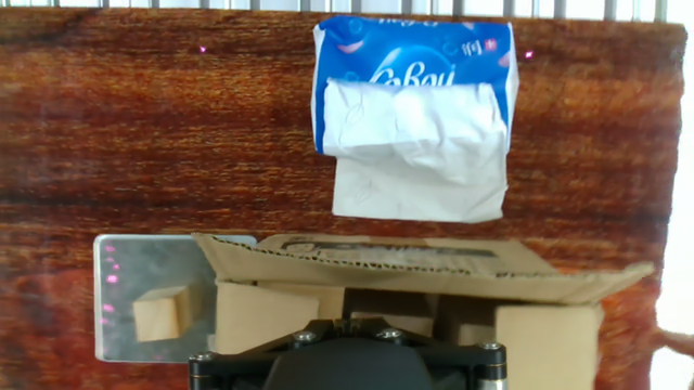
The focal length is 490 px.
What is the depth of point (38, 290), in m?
0.414
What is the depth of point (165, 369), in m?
0.420
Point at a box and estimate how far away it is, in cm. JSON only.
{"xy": [545, 326], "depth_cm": 26.3}
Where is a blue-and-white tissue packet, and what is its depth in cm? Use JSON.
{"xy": [413, 99], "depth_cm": 34.6}
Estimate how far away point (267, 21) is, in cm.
39.3
